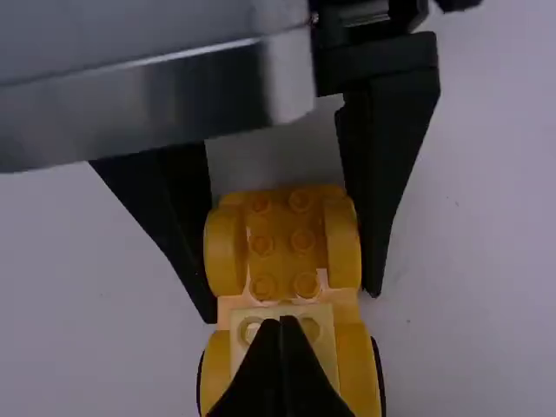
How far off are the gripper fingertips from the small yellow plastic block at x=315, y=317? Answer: My estimate: 1.2 centimeters.
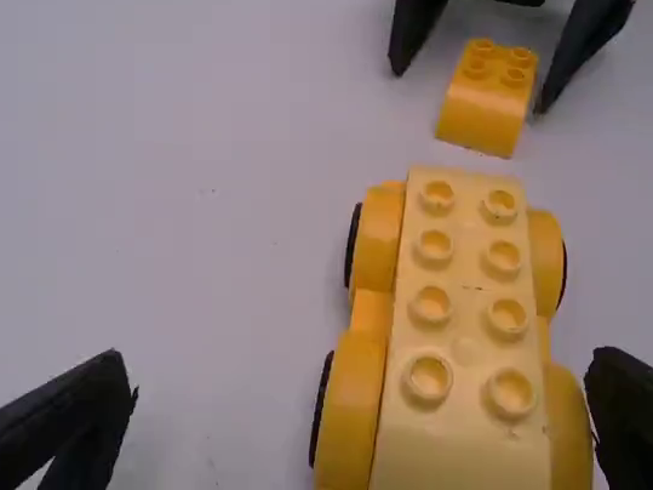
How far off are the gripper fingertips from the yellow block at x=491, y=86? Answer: My estimate: 13.6 centimeters.
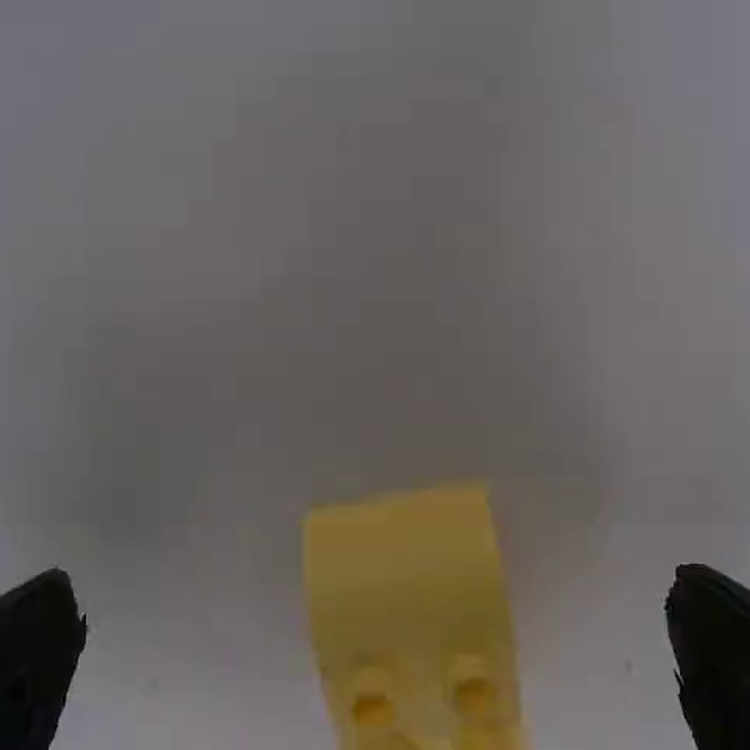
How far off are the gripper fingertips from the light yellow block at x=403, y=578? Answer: My estimate: 0.7 centimeters.
